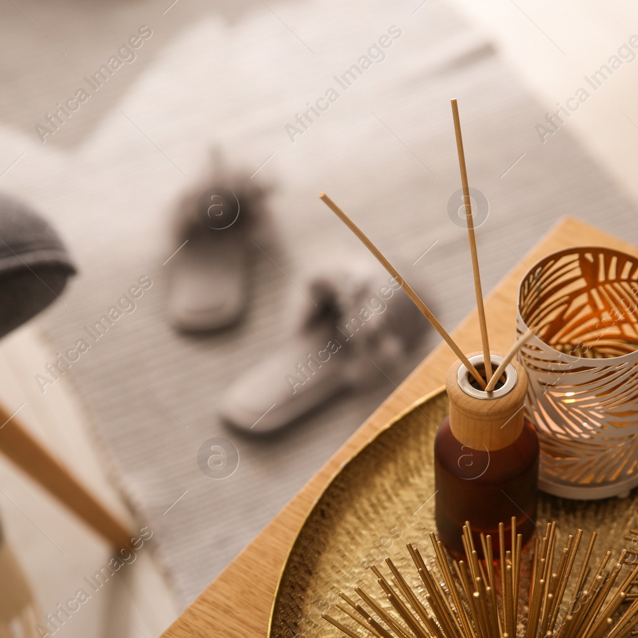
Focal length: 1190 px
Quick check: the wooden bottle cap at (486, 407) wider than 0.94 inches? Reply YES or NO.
YES
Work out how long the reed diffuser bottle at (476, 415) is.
8.4 inches
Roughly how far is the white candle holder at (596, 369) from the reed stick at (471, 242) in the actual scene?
3.5 inches
